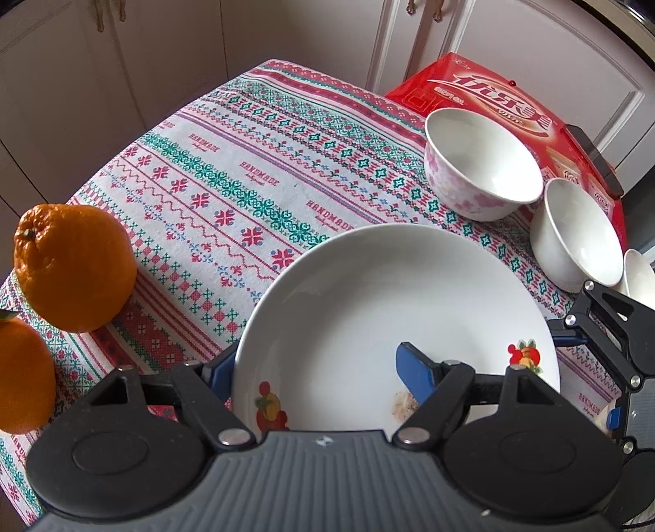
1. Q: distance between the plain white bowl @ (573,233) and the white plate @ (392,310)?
Around 234 mm.
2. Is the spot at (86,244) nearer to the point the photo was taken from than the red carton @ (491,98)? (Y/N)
Y
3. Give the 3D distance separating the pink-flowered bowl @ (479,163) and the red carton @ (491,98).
Just about 242 mm.
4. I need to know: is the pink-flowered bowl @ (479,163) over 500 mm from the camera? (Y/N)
N
